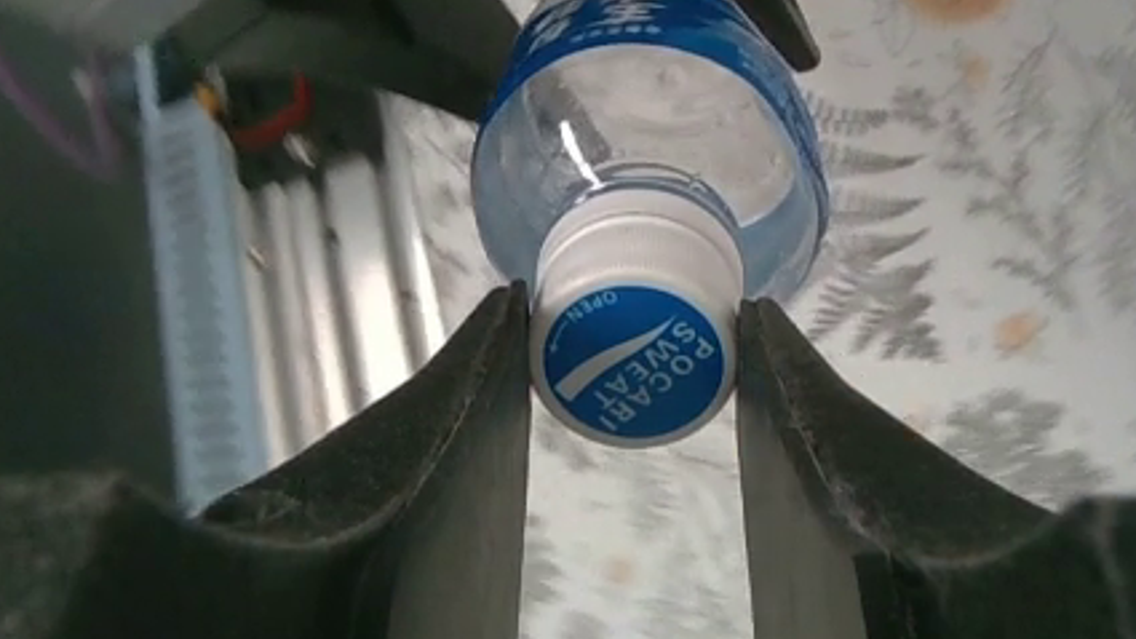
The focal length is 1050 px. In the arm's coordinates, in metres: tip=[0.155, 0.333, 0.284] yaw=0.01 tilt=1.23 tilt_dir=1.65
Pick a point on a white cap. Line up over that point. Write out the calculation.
White cap: at (637, 279)
Where the gripper would land: (799, 473)
Gap right in the image ≈ 0.003 m
Gap up in the image ≈ 0.002 m
Image right, in the arm's axes = (cos(yaw), sin(yaw)) = (cos(0.01), sin(0.01)) = (1.000, 0.010)
Image up, in the arm's axes = (-sin(yaw), cos(yaw)) = (-0.010, 1.000)
Move = gap right × image right + gap up × image up = 0.003 × (1.000, 0.010) + 0.002 × (-0.010, 1.000) = (0.003, 0.002) m
Target = tip + move = (0.155, 0.333) + (0.003, 0.002) = (0.158, 0.335) m
Distance to move = √(0.003² + 0.002²) = 0.004 m
Lined up already (within 0.02 m)? 0.004 < 0.02, so yes
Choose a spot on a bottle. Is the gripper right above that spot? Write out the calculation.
Bottle: at (650, 177)
Where the gripper would land: (799, 473)
Gap right in the image ≈ 0.001 m
Gap up in the image ≈ 0.021 m
Image right, in the arm's axes = (cos(yaw), sin(yaw)) = (cos(0.01), sin(0.01)) = (1.000, 0.010)
Image up, in the arm's axes = (-sin(yaw), cos(yaw)) = (-0.010, 1.000)
Move = gap right × image right + gap up × image up = 0.001 × (1.000, 0.010) + 0.021 × (-0.010, 1.000) = (0.001, 0.021) m
Target = tip + move = (0.155, 0.333) + (0.001, 0.021) = (0.156, 0.354) m
Distance to move = √(0.001² + 0.021²) = 0.021 m
Lined up (within 0.02 m)? 0.021 ≥ 0.02, so no
